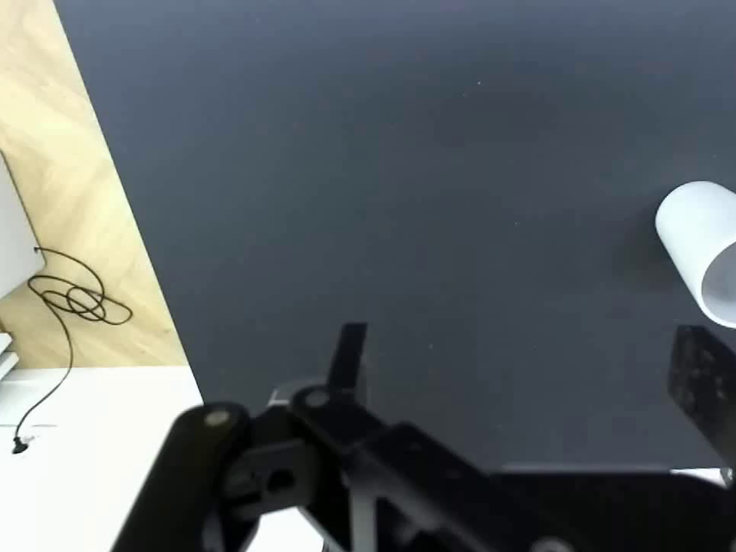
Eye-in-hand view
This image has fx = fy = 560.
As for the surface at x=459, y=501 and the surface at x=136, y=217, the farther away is the surface at x=136, y=217.
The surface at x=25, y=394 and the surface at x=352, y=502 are 199.7 centimeters apart.
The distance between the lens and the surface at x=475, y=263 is 56.7 centimeters.
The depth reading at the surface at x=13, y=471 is 148.0 centimeters.
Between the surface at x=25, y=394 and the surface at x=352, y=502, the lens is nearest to the surface at x=352, y=502.
